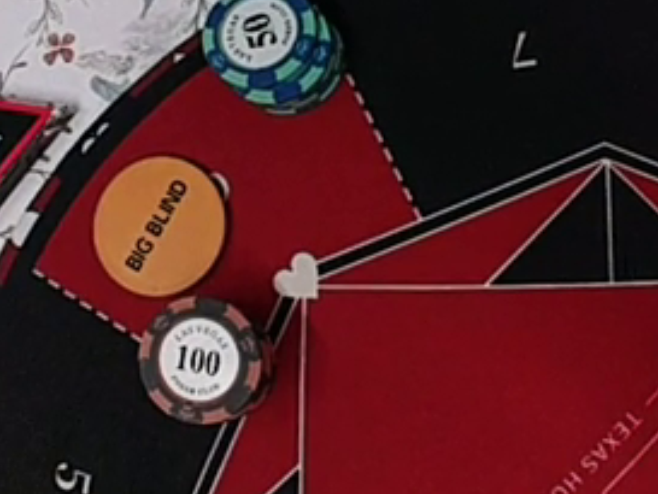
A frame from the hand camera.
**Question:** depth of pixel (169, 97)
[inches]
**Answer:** 11.5 inches

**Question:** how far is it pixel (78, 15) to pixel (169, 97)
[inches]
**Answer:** 2.2 inches

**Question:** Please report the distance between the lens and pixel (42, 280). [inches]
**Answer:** 11.3 inches

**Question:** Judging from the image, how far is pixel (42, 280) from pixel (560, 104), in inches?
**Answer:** 7.7 inches

